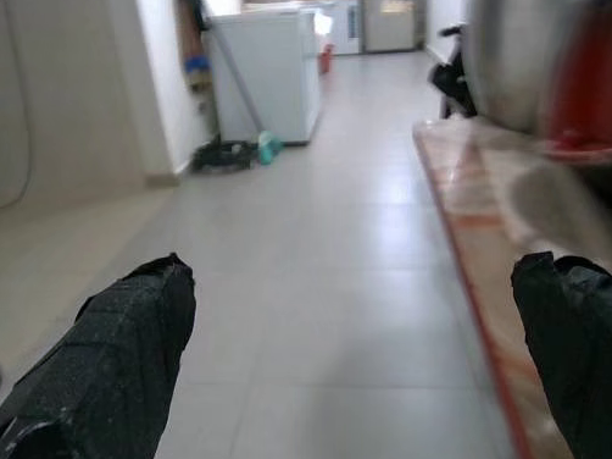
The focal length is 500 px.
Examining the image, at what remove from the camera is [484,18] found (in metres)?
0.652

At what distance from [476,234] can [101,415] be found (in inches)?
15.12

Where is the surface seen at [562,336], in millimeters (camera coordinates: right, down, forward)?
(43, 18, 84)

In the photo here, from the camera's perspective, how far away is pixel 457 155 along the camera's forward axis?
0.594m

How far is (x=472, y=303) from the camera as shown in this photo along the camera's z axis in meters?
0.338

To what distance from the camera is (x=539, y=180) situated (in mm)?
492

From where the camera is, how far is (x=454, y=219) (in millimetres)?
445

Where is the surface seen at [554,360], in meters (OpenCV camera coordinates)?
(0.043, 0.023, 0.087)

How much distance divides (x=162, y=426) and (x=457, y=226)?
379 mm

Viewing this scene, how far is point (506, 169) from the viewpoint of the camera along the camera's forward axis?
0.533 m

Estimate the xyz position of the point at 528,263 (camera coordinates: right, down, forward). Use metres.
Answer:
(0.044, 0.007, 0.098)

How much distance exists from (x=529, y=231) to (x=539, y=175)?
132mm

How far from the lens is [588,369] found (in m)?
0.077

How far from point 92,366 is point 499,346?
265 millimetres

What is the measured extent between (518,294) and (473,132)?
621 millimetres

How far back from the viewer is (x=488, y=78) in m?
0.682

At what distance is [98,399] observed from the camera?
2.58 inches
